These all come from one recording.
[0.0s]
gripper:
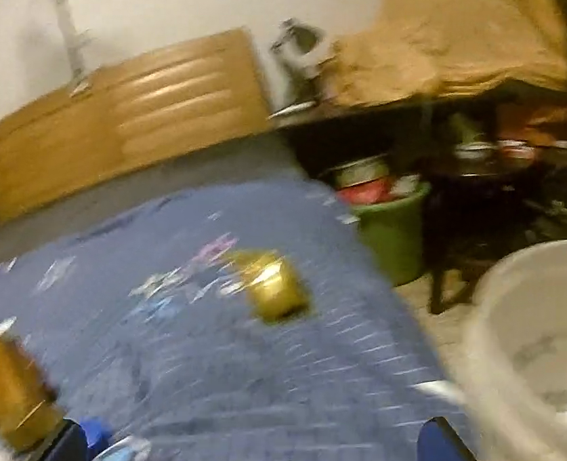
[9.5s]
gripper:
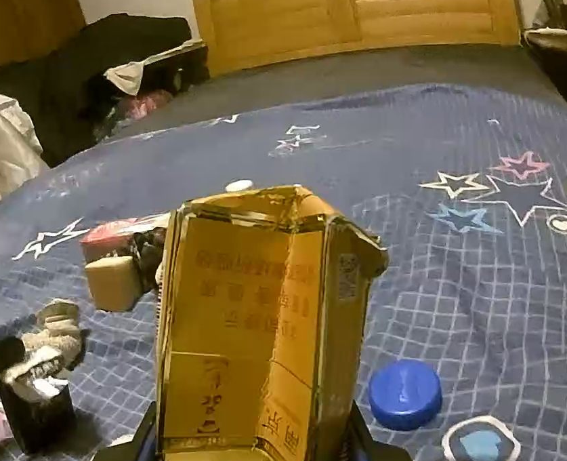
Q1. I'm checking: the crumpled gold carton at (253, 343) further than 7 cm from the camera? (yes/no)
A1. Yes

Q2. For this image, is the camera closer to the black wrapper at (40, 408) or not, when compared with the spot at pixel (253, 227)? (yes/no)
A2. No

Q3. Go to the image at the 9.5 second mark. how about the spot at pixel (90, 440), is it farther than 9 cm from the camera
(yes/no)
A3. Yes

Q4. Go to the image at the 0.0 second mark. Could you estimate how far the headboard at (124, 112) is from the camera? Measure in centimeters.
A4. 181 cm

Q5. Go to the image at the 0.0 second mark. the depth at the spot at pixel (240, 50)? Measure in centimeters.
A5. 180 cm

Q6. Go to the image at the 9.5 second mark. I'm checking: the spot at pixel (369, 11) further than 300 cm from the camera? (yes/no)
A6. No

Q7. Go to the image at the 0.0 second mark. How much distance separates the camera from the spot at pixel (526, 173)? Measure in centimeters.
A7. 93 cm

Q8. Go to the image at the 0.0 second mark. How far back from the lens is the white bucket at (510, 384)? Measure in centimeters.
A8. 20 cm

